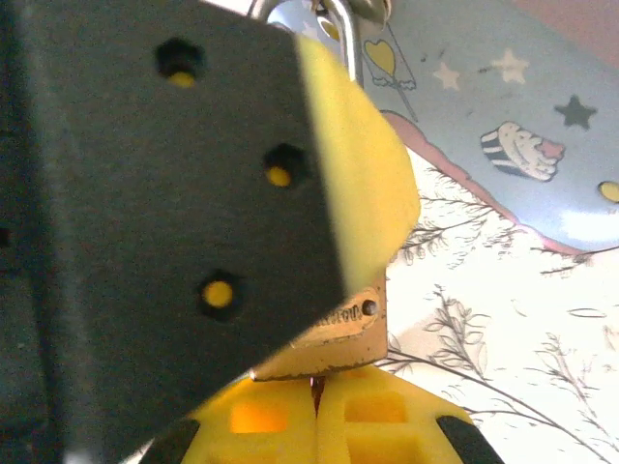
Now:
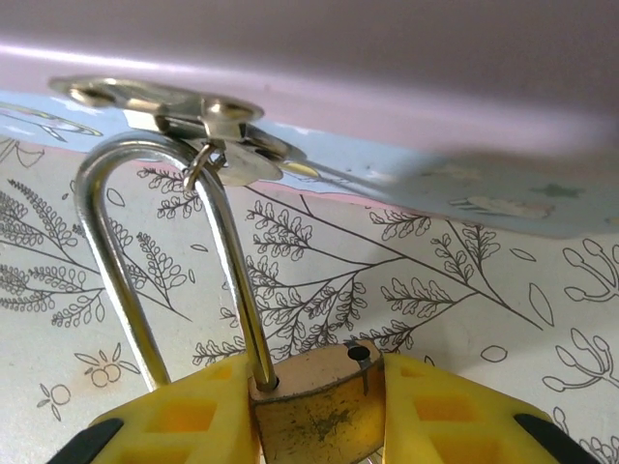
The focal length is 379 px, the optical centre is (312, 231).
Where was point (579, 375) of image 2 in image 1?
out of view
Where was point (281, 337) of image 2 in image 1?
[469, 229]
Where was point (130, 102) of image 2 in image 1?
out of view
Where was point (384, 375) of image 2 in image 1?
on the gripper
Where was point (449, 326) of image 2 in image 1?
out of view
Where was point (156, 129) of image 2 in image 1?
out of view
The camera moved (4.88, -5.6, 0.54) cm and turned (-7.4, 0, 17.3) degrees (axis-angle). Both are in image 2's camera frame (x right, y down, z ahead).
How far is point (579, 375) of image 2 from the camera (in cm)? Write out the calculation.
Match in image 1: out of view, so can't triangulate
Depth ≈ 9.3 cm
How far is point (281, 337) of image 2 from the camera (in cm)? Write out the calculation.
Match in image 1: (469, 229)
Lens distortion: small
Corrected for the turn = (469, 229) rotated by (7.4, 0, -17.3) degrees = (456, 133)
Shift in y = 133 - 337 = -204 px
Pixels from centre = 133 - 231 = -98 px
Depth = (focal length × move down - pixels from centre × move ahead) / shift = (379 × (-5.6) - (-98) × 0.54) / (-204) = (-2122.4 - (-52.92)) / (-204) = -2069.48 / (-204) = 10.1 cm
